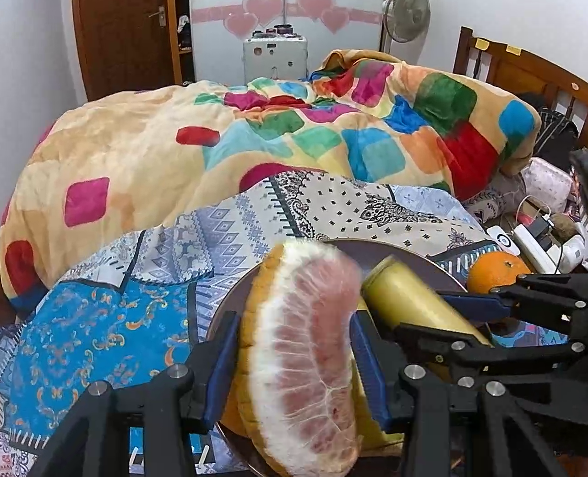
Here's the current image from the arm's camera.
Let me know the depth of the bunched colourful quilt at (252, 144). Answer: 41.2 centimetres
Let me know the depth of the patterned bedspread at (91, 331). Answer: 17.8 centimetres
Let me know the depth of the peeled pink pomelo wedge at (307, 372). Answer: 9.5 centimetres
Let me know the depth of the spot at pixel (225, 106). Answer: 65.7 centimetres
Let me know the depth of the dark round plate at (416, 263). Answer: 21.3 centimetres
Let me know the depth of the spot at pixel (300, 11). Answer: 142.4 centimetres
